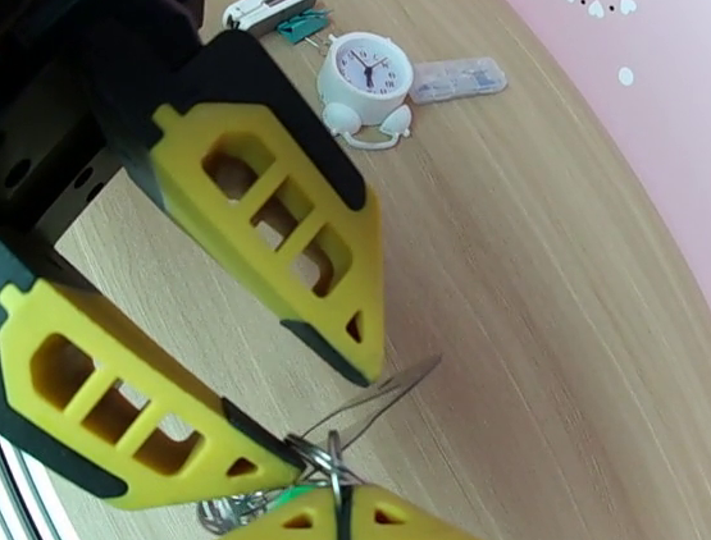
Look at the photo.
Let me know the depth of the surface at column 255, row 536. Use inches.

2.9 in

The surface at column 123, row 27 is how far from the camera (inches)?

3.0 in

Give the 3D distance separating the surface at column 537, row 129 and the surface at column 255, row 536. Use inches.

23.0 in

Does the surface at column 427, row 470 sit beyond the 20 in mark from the camera?

no

